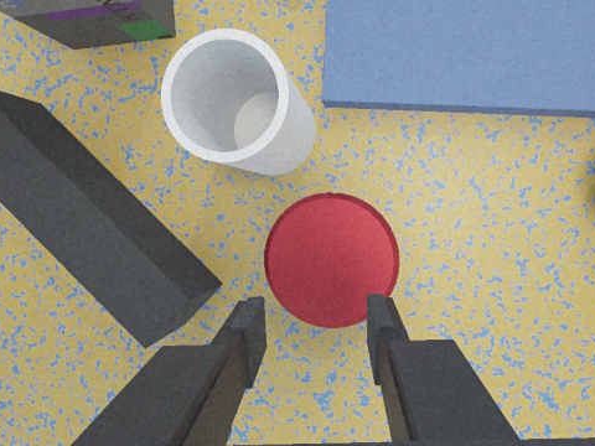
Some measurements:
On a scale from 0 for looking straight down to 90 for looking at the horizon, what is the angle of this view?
Roughly 11°.
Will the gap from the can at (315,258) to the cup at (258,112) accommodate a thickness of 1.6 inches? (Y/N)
N.
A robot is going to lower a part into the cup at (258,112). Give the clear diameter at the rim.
Roughly 2.1 inches.
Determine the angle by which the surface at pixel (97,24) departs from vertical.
Roughly 0°.
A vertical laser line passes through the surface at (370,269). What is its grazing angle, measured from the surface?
Roughly 90°.
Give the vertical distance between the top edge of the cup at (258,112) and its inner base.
Roughly 3.3 inches.
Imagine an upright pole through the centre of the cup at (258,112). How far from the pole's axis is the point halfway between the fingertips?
Roughly 4.4 inches.
